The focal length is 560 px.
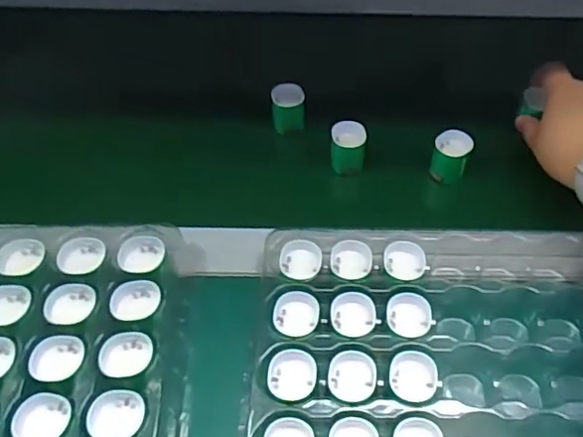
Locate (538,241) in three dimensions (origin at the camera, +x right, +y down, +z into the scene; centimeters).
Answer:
(16.9, 1.6, 37.2)

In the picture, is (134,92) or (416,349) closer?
(416,349)

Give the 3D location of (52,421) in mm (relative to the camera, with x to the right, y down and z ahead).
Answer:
(-134, 115, 329)

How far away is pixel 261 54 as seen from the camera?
1421 millimetres

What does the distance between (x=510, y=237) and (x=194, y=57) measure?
1144mm

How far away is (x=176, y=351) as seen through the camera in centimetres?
36.9

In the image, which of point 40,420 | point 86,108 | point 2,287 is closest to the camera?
point 40,420

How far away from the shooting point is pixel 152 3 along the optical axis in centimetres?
122.9

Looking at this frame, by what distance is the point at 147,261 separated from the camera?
399mm

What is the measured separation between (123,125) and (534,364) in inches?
47.86

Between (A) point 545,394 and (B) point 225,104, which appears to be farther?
(B) point 225,104

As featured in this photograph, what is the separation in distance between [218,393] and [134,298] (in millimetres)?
82

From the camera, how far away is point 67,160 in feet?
4.481

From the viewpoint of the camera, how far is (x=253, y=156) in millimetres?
1499

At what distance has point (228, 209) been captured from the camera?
152.2cm

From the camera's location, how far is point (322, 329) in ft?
1.133

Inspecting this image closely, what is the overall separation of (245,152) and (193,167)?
0.461 feet

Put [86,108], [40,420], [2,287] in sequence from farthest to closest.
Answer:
[86,108] > [2,287] > [40,420]

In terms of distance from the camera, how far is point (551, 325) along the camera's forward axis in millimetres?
363

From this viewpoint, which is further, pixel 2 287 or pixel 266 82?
pixel 266 82

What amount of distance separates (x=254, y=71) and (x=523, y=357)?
1197 mm

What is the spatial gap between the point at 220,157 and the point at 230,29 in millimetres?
319

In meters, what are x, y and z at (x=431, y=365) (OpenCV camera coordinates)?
(0.084, 0.088, 0.329)
